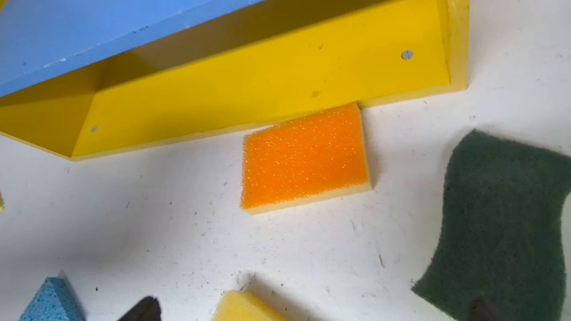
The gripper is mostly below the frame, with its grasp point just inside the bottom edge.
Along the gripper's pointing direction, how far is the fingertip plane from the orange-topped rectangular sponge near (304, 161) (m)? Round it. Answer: 0.16
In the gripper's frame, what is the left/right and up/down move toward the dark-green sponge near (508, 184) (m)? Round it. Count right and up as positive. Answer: (0.12, -0.02)
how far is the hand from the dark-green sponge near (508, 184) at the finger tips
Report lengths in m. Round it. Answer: 0.16
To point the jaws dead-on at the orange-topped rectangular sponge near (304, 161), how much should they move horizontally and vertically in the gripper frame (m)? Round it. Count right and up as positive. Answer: (-0.01, -0.05)
